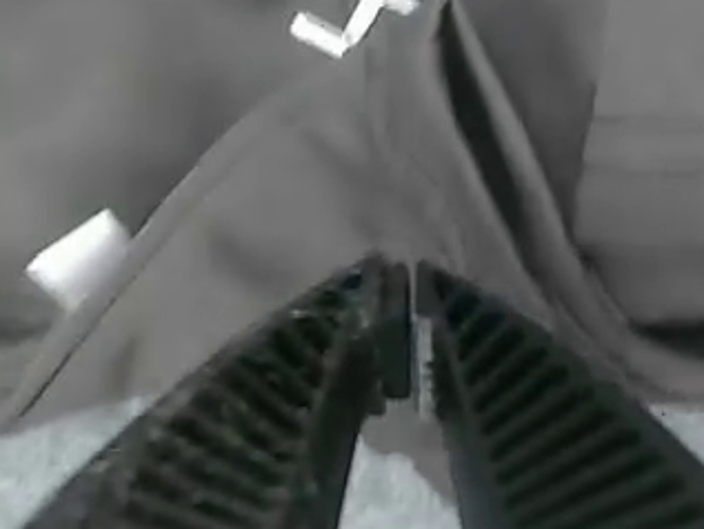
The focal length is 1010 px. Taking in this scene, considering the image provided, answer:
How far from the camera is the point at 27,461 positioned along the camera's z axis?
23.3 cm

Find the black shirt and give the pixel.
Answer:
(329, 54)

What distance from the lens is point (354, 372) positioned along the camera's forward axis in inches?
4.70

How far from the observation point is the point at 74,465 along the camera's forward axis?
9.20 inches

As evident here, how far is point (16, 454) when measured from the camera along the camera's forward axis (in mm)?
233

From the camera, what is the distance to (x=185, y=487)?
0.316 feet

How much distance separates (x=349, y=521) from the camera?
235 mm

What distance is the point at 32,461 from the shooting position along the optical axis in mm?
233
